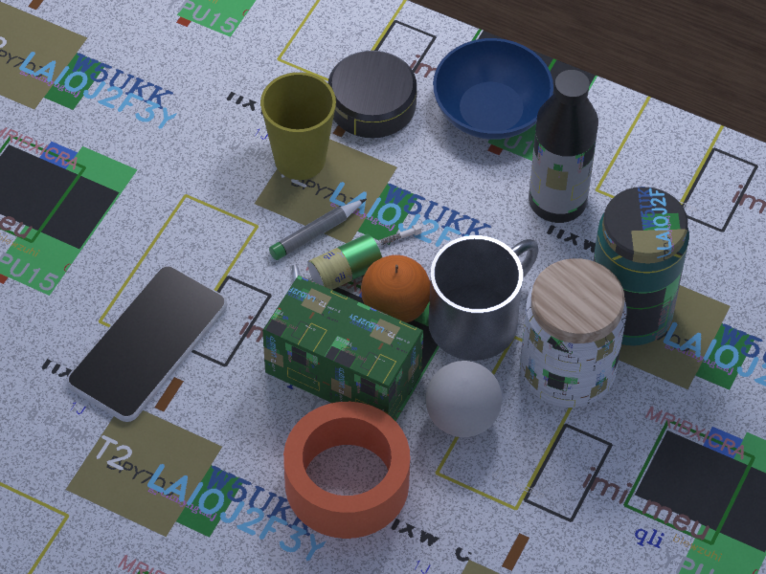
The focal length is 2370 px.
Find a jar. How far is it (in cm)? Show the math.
Pixel: (573, 333)
Endpoints: (523, 324), (621, 341)
Size in pixels = √((621 − 523)² + (341 − 324)²) = 99 px
Physical size ≈ 8.4 cm
Distance = focal length × physical size / size in pixels = 2370 × 8.4 / 99 = 201.1 cm
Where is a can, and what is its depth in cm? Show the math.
Pixel: (373, 94)
Endpoints: (334, 94), (416, 94)
Size in pixels = 416 − 334 = 82 px
Physical size ≈ 7.7 cm
Distance = focal length × physical size / size in pixels = 2370 × 7.7 / 82 = 222.5 cm
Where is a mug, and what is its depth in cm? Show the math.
Pixel: (477, 295)
Endpoints: (477, 359), (486, 236)
Size in pixels = √((486 − 477)² + (359 − 236)²) = 123 px
Physical size ≈ 11.1 cm
Distance = focal length × physical size / size in pixels = 2370 × 11.1 / 123 = 213.9 cm
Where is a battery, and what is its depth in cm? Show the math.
Pixel: (345, 262)
Endpoints: (312, 278), (379, 248)
Size in pixels = √((379 − 312)² + (278 − 248)²) = 73 px
Physical size ≈ 6.7 cm
Distance = focal length × physical size / size in pixels = 2370 × 6.7 / 73 = 217.5 cm
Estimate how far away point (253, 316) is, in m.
2.153
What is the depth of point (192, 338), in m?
2.130
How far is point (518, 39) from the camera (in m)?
3.513
